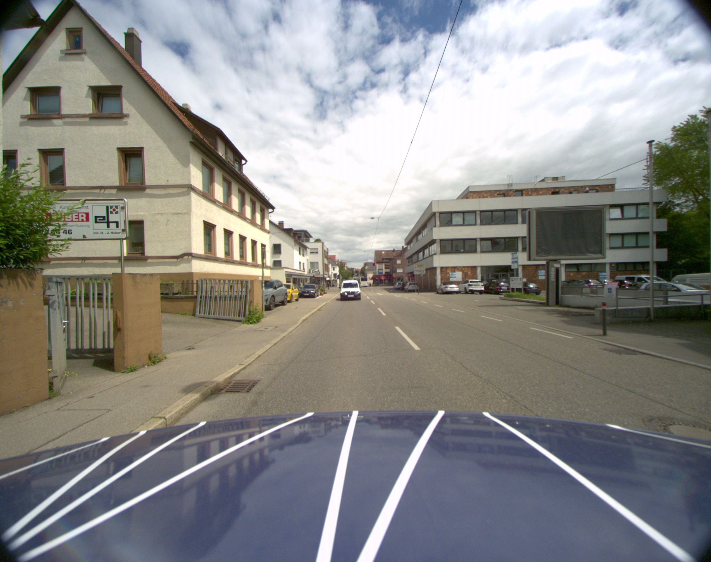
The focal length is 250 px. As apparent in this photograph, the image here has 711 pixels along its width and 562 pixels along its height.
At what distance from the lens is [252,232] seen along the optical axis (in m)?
17.3

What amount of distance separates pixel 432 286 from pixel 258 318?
31552 mm

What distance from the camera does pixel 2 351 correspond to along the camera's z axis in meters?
2.75

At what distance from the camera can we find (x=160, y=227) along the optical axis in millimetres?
10650

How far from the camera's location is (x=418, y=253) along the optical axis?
4957 cm

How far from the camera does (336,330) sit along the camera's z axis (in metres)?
8.95

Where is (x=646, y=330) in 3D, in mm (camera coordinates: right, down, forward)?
(8516, 1462, 7390)

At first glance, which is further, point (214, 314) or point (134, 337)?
point (214, 314)

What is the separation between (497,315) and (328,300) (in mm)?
14573

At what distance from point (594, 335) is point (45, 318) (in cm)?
1167

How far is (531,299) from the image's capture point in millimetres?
17149

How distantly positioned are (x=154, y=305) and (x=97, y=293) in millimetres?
1113

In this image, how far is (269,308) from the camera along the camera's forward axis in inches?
501

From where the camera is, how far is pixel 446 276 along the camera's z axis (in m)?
33.8

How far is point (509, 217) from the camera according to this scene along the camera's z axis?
37.0m

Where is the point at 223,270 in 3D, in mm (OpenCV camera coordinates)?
(-6891, -540, 13239)

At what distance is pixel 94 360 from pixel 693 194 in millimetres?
55614

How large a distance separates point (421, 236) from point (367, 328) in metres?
40.2

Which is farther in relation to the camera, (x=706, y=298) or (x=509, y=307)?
(x=509, y=307)

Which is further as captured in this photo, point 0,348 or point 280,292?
point 280,292

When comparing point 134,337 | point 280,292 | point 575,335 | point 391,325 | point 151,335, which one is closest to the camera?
point 134,337

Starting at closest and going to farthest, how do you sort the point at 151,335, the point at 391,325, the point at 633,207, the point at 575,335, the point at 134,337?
the point at 134,337, the point at 151,335, the point at 575,335, the point at 391,325, the point at 633,207

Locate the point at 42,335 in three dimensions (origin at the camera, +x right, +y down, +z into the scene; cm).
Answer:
(-394, 69, 320)
